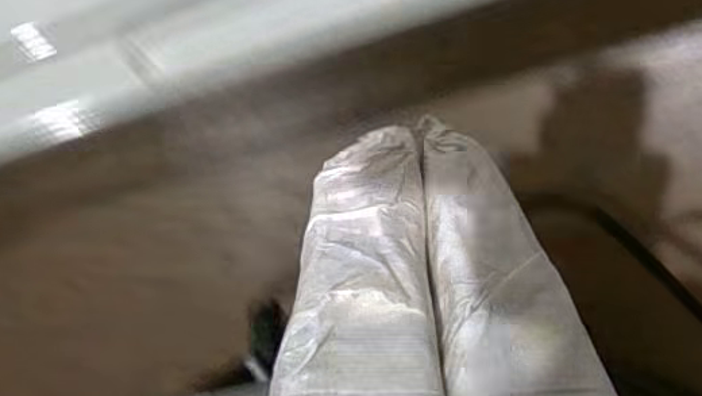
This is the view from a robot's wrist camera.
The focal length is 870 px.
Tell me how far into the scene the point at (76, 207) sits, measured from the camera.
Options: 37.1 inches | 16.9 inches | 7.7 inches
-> 37.1 inches
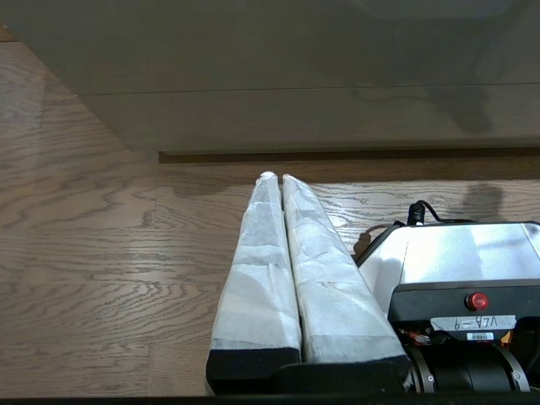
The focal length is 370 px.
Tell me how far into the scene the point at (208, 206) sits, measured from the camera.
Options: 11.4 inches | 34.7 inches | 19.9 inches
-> 34.7 inches
